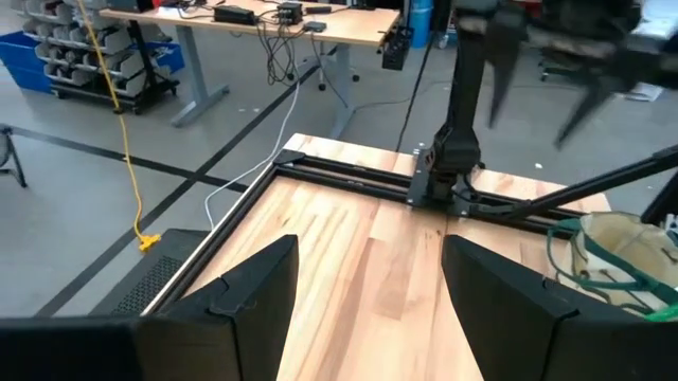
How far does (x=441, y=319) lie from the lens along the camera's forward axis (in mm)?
530

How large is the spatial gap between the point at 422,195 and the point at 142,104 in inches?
111.38

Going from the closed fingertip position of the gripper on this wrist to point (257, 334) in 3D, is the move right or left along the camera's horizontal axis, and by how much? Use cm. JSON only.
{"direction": "left", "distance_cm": 2.8}

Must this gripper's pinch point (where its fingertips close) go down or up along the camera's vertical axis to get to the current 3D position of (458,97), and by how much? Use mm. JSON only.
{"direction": "up", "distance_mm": 180}

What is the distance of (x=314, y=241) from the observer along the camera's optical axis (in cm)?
64.5

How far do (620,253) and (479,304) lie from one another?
536 mm

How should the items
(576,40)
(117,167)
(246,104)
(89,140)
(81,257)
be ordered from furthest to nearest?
(246,104), (89,140), (117,167), (81,257), (576,40)

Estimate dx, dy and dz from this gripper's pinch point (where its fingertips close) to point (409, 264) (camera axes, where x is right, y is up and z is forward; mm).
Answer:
(110, -107, 501)

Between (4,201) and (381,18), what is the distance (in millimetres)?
2481

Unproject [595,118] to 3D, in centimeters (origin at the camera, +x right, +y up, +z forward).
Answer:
(220.2, 65.6, 294.1)

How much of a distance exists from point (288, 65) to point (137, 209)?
6.239 feet

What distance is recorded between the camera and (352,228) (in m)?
0.677

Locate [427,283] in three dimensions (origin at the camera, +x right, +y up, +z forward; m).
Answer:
(0.145, -0.152, 0.581)

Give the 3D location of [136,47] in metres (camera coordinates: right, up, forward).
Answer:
(-1.579, 1.126, 2.607)

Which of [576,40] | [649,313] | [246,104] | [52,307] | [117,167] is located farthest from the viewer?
[246,104]

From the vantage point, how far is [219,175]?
85.79 inches

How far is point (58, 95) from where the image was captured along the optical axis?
9.562ft

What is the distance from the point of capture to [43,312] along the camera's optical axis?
1.442 meters

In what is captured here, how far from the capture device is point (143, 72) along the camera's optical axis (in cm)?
271.0

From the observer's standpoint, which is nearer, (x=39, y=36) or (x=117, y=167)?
(x=117, y=167)

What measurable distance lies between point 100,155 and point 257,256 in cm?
276.2

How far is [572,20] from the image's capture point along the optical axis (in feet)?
0.872

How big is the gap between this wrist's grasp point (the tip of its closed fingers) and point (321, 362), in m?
0.427

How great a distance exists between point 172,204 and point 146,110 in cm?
127.4

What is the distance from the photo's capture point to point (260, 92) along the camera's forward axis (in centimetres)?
311.2

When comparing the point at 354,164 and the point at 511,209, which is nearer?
the point at 511,209

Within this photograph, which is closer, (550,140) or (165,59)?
(550,140)
